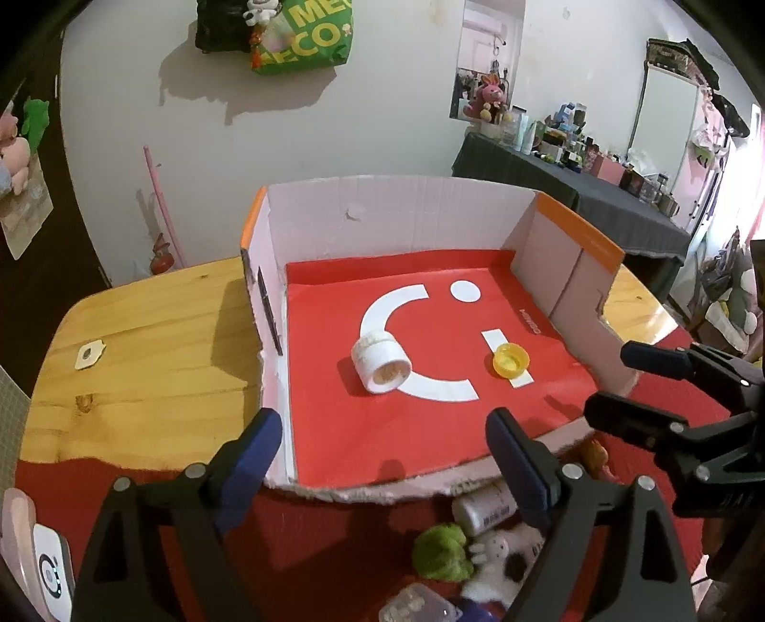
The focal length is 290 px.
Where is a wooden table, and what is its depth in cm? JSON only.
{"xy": [143, 345], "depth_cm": 24.1}
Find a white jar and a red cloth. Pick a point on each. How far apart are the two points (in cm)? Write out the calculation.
White jar: at (380, 361), depth ≈ 19.6 cm
Red cloth: at (311, 549), depth ≈ 13.9 cm
Offset across the image ≈ 12.1 cm
Depth offset = 19.6 − 13.9 = 5.7 cm
Total distance = √(offset across the image² + depth offset²) = √(12.1² + 5.7²) = 13.4 cm
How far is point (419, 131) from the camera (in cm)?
104.3
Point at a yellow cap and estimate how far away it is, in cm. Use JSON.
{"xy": [510, 359], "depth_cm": 24.0}
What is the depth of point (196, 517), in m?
0.051
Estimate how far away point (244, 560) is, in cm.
12.6
